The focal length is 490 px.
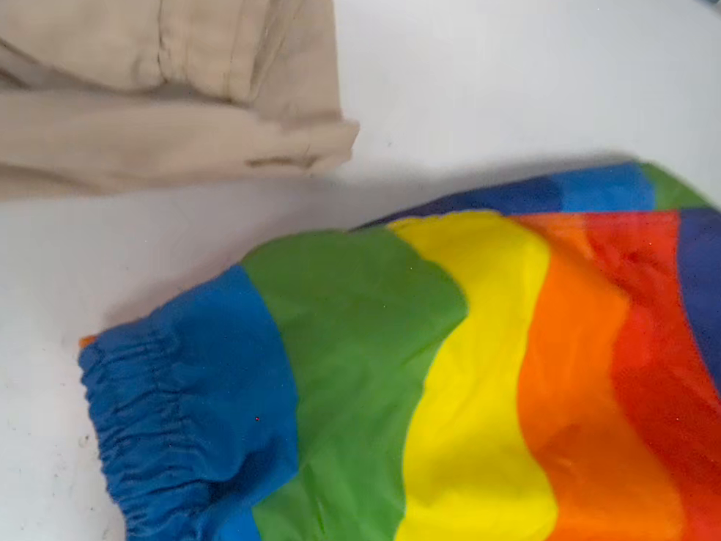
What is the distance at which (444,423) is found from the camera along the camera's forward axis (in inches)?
7.92

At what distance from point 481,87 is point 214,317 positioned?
221 mm

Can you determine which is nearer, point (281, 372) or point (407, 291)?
point (281, 372)

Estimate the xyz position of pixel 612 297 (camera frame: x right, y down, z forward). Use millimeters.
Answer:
(120, 14, 274)

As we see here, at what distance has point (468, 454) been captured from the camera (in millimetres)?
209

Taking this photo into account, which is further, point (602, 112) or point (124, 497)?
point (602, 112)

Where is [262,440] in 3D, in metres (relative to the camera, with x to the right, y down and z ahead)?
(-0.032, 0.051, 0.153)

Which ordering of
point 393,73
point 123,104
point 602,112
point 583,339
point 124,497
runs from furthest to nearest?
point 602,112 → point 393,73 → point 583,339 → point 123,104 → point 124,497

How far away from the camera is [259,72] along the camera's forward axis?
9.19 inches

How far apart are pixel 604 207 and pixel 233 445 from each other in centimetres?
23.6

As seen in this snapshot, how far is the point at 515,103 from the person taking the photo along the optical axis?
0.322 m

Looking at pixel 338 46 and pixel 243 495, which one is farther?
pixel 338 46

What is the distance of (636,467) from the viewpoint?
256mm

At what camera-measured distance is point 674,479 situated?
26.2 centimetres

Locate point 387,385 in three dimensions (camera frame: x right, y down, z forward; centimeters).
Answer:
(0.8, 3.9, 18.0)

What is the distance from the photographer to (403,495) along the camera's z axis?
0.600 feet

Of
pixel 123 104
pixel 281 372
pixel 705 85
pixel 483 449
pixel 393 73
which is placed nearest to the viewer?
pixel 281 372

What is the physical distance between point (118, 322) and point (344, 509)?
11.3 centimetres

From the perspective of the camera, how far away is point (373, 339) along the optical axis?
17.7 cm

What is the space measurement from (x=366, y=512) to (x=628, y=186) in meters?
0.230

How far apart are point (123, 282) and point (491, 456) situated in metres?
0.168

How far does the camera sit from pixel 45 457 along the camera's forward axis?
16.7 cm

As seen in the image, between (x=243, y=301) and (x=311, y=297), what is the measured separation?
25mm
